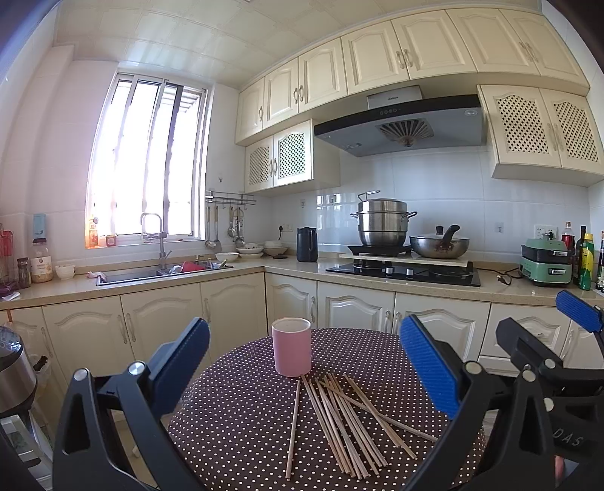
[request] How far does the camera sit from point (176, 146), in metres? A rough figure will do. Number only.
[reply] 1.52
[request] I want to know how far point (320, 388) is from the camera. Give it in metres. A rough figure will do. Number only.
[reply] 0.39
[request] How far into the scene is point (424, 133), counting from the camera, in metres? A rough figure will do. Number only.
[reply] 1.04
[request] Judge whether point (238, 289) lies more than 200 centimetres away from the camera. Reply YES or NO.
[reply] NO
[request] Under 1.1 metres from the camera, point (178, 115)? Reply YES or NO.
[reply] NO
